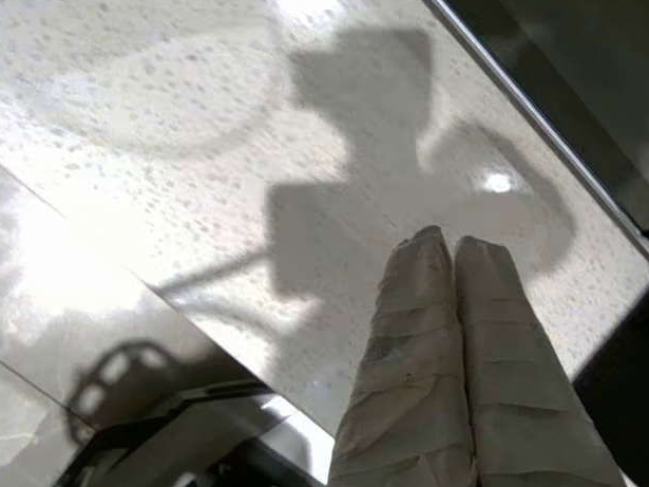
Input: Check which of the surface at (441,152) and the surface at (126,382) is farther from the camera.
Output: surface at (126,382)
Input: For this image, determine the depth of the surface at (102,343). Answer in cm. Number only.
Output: 112.7
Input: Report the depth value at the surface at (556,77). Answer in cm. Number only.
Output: 33.0
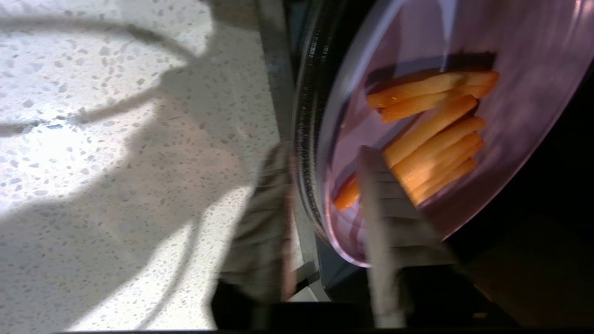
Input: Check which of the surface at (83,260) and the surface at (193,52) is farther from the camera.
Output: surface at (83,260)
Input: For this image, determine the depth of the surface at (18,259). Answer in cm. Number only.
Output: 17.1
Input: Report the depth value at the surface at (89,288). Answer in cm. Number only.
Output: 20.6
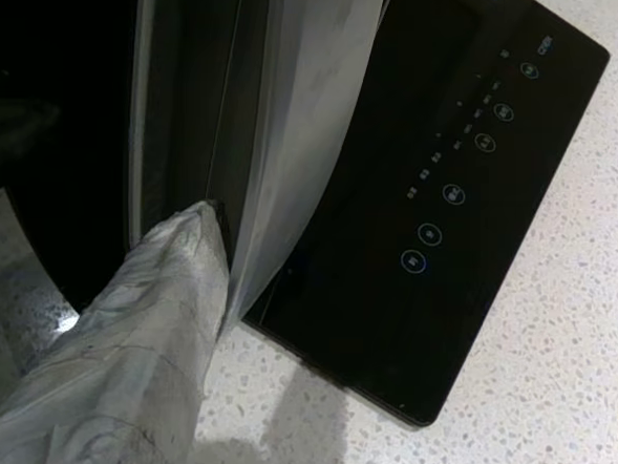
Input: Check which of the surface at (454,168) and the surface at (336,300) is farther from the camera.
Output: surface at (454,168)
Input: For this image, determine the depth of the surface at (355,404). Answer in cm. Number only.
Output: 28.4
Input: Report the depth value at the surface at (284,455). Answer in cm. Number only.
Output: 26.8
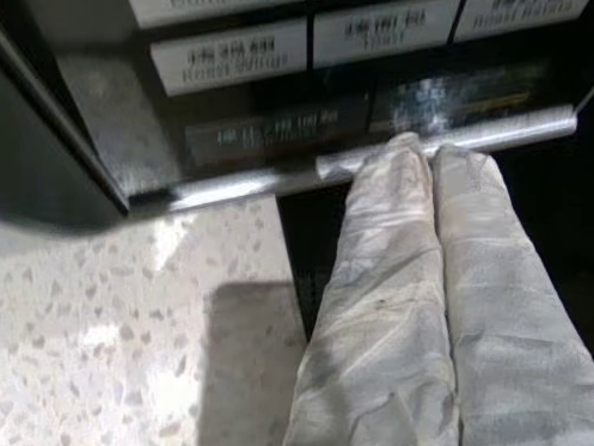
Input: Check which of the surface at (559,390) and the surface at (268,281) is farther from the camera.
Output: surface at (268,281)
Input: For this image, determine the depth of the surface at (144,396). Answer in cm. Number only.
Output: 19.1
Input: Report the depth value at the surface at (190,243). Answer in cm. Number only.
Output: 20.1
